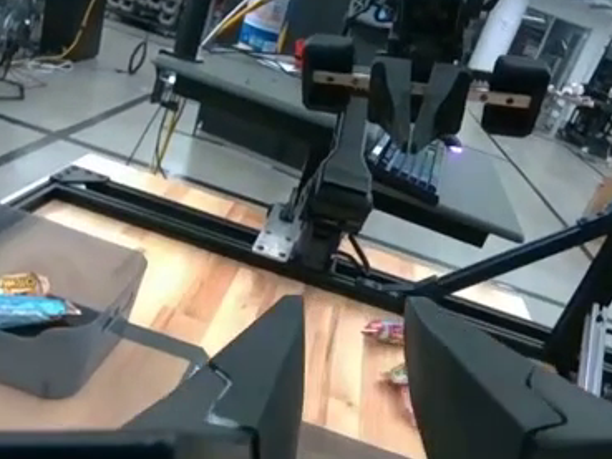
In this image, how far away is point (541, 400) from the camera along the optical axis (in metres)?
0.064

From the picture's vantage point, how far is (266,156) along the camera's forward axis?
3.611 meters

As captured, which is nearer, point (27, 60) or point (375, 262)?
point (375, 262)

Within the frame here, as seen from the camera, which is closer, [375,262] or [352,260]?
[352,260]

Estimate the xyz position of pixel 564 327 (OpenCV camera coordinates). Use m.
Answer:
(0.347, 0.131, 0.718)

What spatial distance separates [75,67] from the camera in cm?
424.5

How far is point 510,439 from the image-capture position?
62 millimetres

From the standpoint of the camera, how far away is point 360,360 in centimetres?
61.4

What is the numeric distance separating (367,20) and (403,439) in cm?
53.0

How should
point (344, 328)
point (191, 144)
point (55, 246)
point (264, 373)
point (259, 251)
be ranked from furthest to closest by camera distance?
point (191, 144) > point (259, 251) > point (344, 328) > point (55, 246) > point (264, 373)

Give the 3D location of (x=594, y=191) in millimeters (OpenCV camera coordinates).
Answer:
(2295, -304, 4249)

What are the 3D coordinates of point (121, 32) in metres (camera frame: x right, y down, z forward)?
(-1.780, -1.908, 5.154)

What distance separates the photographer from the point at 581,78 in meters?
4.443

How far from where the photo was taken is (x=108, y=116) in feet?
11.516

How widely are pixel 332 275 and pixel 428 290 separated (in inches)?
5.13

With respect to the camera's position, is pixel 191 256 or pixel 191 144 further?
pixel 191 144

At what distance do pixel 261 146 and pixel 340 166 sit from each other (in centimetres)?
282.8

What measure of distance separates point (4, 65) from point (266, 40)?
2.851 m

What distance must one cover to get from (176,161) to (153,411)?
3259mm

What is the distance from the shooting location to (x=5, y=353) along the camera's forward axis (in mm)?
422

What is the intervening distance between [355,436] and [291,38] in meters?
1.099

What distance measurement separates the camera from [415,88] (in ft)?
1.364

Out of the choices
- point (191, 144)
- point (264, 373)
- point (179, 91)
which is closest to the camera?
point (264, 373)
